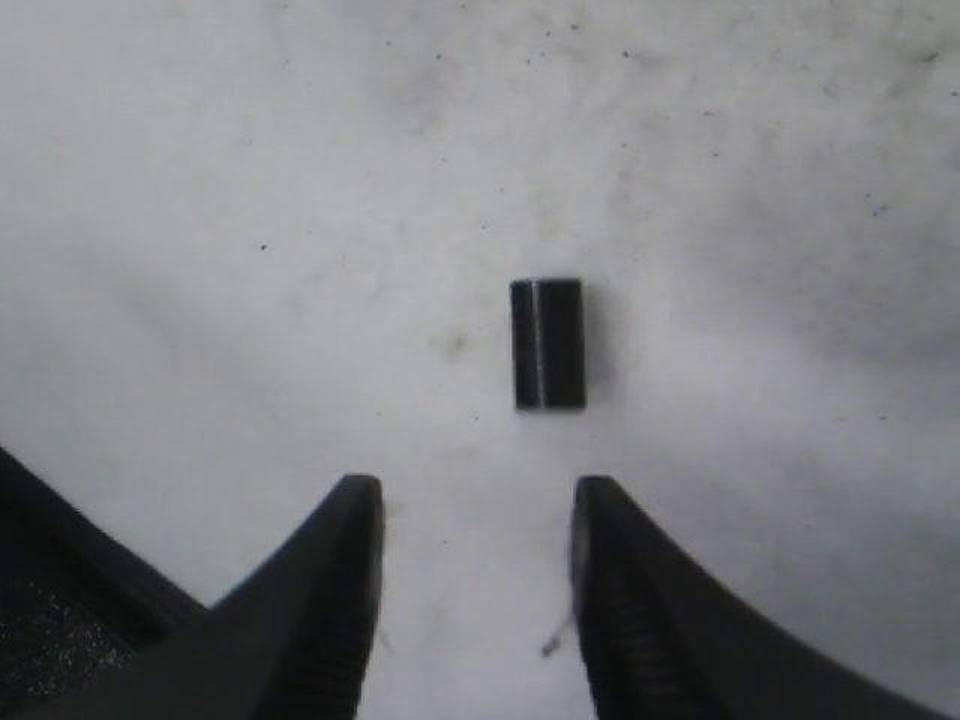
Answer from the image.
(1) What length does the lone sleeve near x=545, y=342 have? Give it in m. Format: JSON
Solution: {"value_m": 0.032}
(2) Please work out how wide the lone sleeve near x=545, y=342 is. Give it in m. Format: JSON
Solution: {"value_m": 0.018}
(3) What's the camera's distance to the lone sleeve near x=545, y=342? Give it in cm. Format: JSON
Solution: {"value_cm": 18.2}
